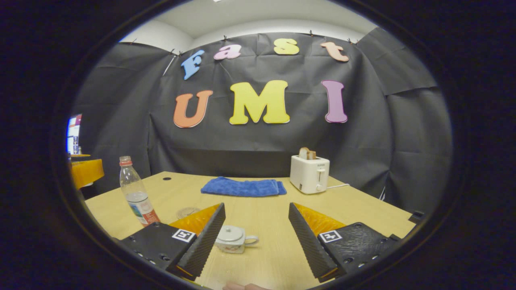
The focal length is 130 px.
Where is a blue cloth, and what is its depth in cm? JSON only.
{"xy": [267, 187], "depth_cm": 58.9}
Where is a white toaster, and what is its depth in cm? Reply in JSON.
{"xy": [308, 170], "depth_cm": 51.7}
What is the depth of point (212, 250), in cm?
20.4
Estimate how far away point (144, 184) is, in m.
0.53
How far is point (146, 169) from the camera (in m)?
0.80
